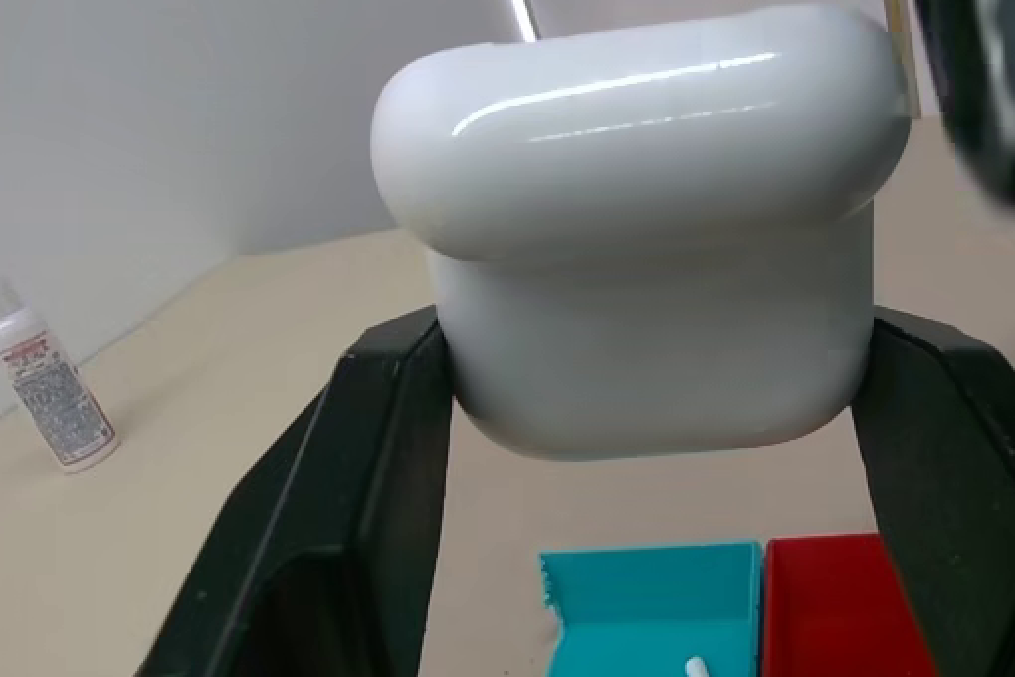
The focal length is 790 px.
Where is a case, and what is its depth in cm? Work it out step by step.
Location: (643, 277)
Edge pixels: (430, 268), (873, 214)
Size in the image = sqrt((873 - 430)^2 + (268 - 214)^2) = 446 px
Physical size ≈ 4.6 cm
Distance from the camera = focal length * physical size / size in the image = 790 * 4.6 / 446 = 8.1 cm
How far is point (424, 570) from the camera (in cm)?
7.8
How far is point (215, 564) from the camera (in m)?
0.061
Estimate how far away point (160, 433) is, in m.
0.495
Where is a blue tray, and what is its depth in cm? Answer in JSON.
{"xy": [621, 576], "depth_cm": 24.1}
